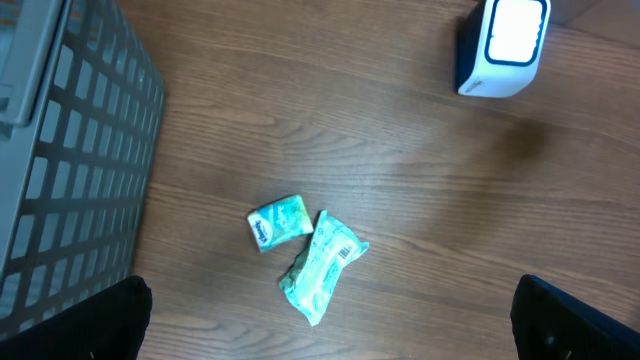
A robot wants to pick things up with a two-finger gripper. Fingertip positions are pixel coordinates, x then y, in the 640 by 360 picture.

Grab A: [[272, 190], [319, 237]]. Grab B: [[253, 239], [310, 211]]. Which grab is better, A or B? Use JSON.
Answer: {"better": "B", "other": "blocked"}

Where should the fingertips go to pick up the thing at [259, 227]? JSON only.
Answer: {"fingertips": [[270, 196], [290, 245]]}

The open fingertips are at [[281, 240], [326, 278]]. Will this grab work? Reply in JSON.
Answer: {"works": false, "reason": "finger_hits_object"}

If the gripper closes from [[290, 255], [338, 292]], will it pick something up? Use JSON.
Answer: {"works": true}

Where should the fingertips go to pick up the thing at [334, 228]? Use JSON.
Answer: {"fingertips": [[294, 248], [342, 283]]}

